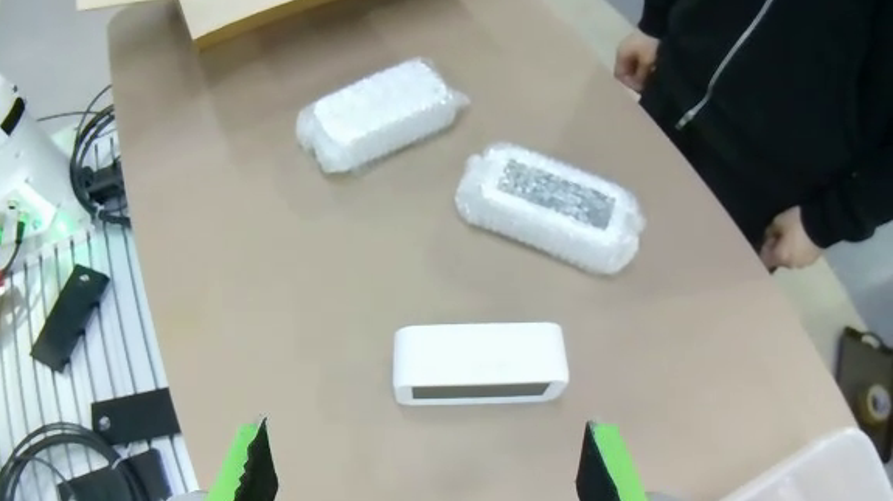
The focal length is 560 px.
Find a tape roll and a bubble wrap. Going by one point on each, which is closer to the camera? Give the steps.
Tape roll: at (873, 394), depth ≈ 126.4 cm
Bubble wrap: at (525, 196), depth ≈ 50.5 cm
Comparison: 50.5 < 126.4
Answer: bubble wrap
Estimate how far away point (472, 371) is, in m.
0.413
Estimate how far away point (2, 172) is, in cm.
65.8
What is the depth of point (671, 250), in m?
0.531
